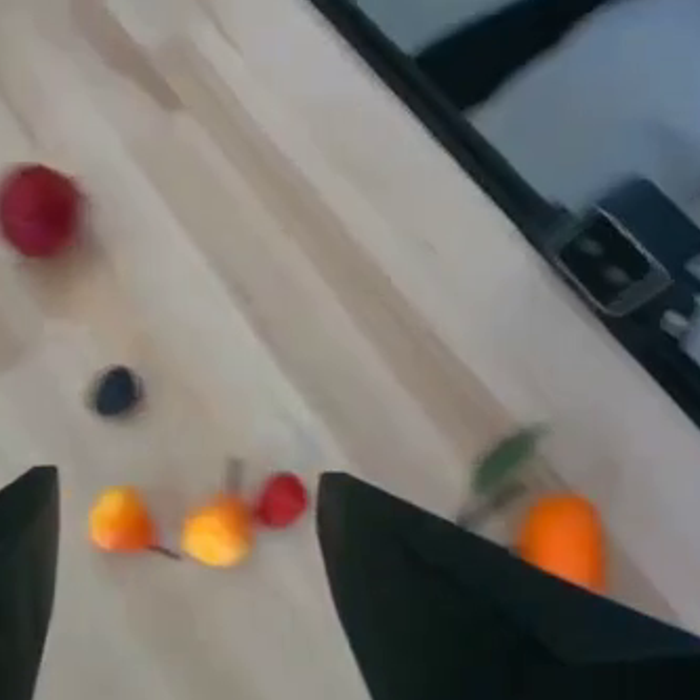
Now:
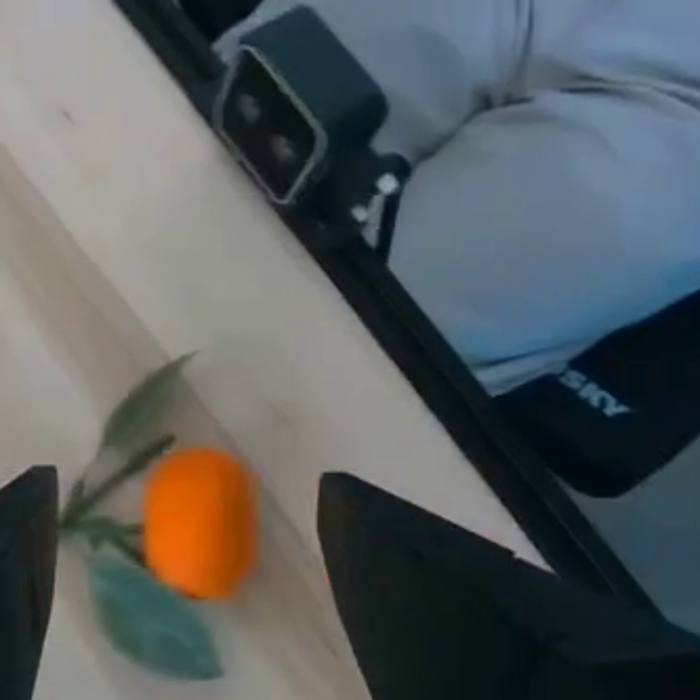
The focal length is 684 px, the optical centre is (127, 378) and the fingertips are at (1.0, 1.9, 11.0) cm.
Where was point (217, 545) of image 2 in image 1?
[586, 562]
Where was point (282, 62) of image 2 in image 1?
[629, 221]
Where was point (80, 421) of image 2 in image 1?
[453, 471]
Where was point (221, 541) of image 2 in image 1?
[588, 559]
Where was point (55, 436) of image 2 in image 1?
[435, 481]
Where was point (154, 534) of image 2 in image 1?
[536, 552]
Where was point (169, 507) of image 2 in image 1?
[549, 533]
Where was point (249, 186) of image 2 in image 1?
[571, 295]
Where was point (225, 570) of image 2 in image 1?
[598, 581]
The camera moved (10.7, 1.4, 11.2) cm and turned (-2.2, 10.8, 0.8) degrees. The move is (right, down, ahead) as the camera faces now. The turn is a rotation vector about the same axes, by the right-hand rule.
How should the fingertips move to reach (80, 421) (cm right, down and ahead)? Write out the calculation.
In image 1: (453, 471)
Lens distortion: small
Without the rotation = (453, 471) rotated by (2.2, -10.8, -0.8) degrees = (306, 436)
Parallax in x = 306 - 80 = 226 px
Pixels from centre = 306 - 127 = 179 px
Depth = (focal length * move right - pixels from centre * move ahead) / parallax = (684 * 10.7 - 179 * 11.2) / 226 = (7318.8 - 2004.8) / 226 = 5314 / 226 = 23.5 cm
Right of the camera = (x - centre x) * depth / focal length = (80 - 127) * 23.5 / 684 = -1.6 cm
Down from the camera = (y - centre y) * depth / focal length = (421 - 378) * 23.5 / 684 = 1.5 cm
From the fingertips = (right, down, depth) - fingertips = (-1.6, 1.5, 23.5) - (1.0, 1.9, 11.0) = (-2.6, -0.4, 12.5) cm
Would the fingertips close on that exact spot? no
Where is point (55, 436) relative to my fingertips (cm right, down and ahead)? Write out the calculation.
In image 1: (435, 481)
Lens distortion: small
Without the rotation = (435, 481) rotated by (2.2, -10.8, -0.8) degrees = (291, 445)
Parallax in x = 291 - 55 = 236 px
Pixels from centre = 291 - 127 = 164 px
Depth = (focal length * move right - pixels from centre * move ahead) / parallax = (684 * 10.7 - 164 * 11.2) / 236 = (7318.8 - 1836.8) / 236 = 5482 / 236 = 23.2 cm
Right of the camera = (x - centre x) * depth / focal length = (55 - 127) * 23.2 / 684 = -2.4 cm
Down from the camera = (y - centre y) * depth / focal length = (436 - 378) * 23.2 / 684 = 2.0 cm
From the fingertips = (right, down, depth) - fingertips = (-2.4, 2.0, 23.2) - (1.0, 1.9, 11.0) = (-3.4, 0.1, 12.2) cm
Would the fingertips close on that exact spot? no
